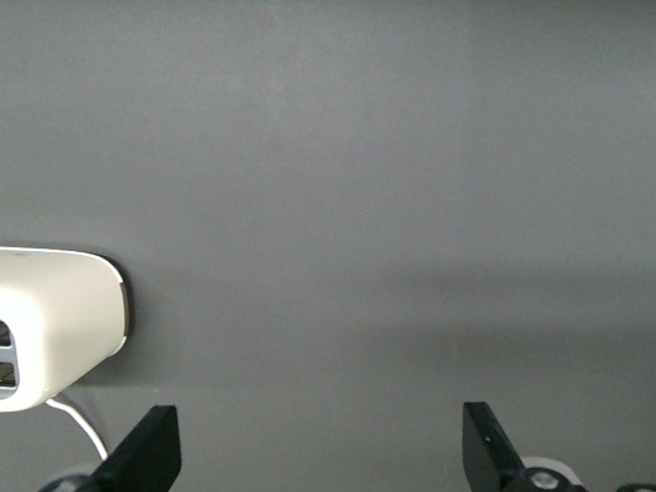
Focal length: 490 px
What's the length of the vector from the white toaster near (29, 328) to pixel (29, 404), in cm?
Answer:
They're about 8.6 cm apart.
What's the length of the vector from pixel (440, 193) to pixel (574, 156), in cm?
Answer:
They're about 15.3 cm apart.
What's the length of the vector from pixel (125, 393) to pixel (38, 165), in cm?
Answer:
They're about 30.6 cm apart.
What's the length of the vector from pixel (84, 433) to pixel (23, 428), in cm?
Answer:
They're about 8.7 cm apart.
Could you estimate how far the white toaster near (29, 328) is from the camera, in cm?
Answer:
About 47.2 cm from the camera.
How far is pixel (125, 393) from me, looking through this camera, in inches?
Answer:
It's about 25.5 in away.
